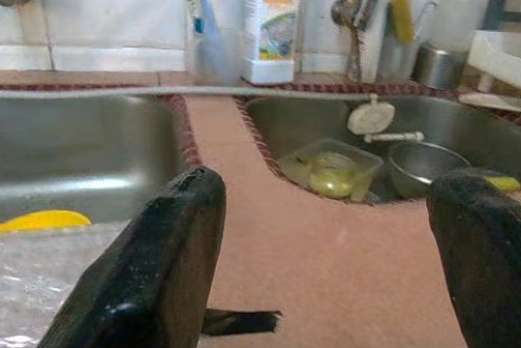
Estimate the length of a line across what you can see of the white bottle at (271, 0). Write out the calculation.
Physical size: about 7.8 cm
Opposite edges: (245, 0), (298, 0)
Size in pixels = 298 - 245 = 53 px
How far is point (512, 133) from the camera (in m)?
0.62
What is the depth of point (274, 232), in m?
0.32
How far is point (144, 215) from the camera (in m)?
0.07
